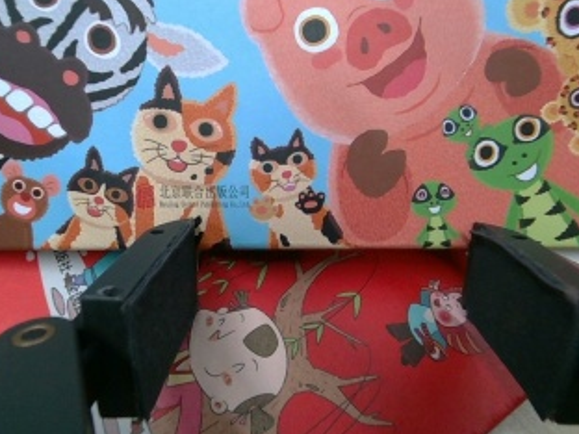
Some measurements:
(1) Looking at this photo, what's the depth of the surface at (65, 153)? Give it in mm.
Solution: 86
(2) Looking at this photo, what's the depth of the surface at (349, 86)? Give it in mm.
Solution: 82
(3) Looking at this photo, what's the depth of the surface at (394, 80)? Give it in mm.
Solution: 82
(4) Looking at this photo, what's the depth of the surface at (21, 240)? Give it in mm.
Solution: 91
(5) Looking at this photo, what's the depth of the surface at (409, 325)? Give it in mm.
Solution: 104
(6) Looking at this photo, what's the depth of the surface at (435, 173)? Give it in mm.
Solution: 87
